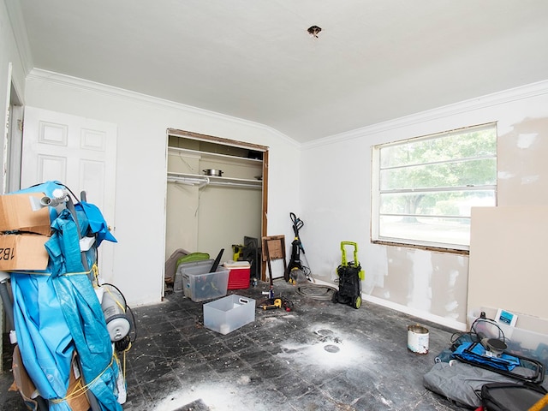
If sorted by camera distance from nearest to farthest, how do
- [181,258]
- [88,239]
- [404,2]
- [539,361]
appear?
[88,239] < [404,2] < [539,361] < [181,258]

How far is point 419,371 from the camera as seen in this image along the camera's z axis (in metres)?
2.15

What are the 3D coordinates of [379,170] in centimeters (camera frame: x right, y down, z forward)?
(153, -50, 393)

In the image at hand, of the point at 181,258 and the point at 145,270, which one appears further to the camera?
the point at 181,258

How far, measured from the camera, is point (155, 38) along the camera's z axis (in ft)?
7.45

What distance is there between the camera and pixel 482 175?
116 inches

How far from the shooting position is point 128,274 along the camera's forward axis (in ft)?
10.8

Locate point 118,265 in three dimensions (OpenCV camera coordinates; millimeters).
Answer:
(-1846, 717, 3230)

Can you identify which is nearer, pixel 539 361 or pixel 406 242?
pixel 539 361

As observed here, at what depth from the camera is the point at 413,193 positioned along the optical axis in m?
3.53

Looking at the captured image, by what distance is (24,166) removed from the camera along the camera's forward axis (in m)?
2.59

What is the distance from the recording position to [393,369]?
2160 millimetres

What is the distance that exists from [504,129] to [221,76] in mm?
2941

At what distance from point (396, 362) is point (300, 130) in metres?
3.42

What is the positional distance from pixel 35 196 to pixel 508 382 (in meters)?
2.94

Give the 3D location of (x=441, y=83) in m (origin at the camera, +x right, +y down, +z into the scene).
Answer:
(1.70, -1.24, 2.76)

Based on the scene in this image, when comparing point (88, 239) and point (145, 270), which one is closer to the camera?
point (88, 239)

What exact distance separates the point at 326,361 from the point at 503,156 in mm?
2608

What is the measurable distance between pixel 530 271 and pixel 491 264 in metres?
0.29

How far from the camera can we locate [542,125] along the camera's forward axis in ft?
8.21

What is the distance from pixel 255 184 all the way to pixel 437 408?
4145 mm

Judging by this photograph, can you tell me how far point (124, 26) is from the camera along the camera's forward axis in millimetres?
2125

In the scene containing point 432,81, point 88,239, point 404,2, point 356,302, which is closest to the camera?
point 88,239
